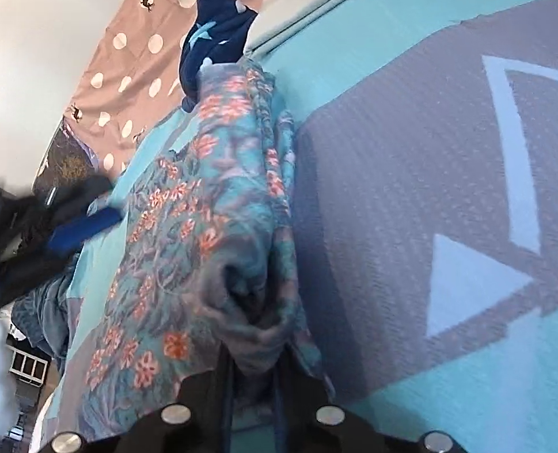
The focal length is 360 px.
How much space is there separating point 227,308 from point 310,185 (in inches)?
3.98

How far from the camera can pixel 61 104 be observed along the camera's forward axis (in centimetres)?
141.4

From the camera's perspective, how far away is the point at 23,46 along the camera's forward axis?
118.1 cm

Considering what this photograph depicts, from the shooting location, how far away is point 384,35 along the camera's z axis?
219 millimetres

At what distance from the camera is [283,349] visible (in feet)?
0.331

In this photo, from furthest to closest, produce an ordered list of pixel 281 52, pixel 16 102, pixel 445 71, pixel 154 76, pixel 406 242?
pixel 16 102, pixel 154 76, pixel 281 52, pixel 445 71, pixel 406 242

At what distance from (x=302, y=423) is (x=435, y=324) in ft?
0.174

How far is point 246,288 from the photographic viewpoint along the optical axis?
10.9cm

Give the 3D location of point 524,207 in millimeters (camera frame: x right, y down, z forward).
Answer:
(82, -8, 98)

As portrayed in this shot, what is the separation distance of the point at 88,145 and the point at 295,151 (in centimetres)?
143.7

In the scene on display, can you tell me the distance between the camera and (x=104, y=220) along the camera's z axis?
226 mm

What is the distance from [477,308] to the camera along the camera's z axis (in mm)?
93

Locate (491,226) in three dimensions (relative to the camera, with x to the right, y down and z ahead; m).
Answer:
(0.071, -0.001, 0.103)

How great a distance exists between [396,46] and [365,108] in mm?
61

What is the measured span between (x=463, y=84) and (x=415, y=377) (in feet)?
0.437

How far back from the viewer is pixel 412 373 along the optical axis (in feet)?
0.319

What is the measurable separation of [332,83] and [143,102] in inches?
42.91

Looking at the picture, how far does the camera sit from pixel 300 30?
0.341 meters

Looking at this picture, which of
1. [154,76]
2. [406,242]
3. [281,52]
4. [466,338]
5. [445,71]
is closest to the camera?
[466,338]

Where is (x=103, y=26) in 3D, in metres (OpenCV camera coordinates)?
(-0.703, -0.860, 1.179)

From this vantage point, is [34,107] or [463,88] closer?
[463,88]

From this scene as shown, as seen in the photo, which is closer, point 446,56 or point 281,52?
point 446,56

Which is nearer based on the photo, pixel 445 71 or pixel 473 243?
pixel 473 243
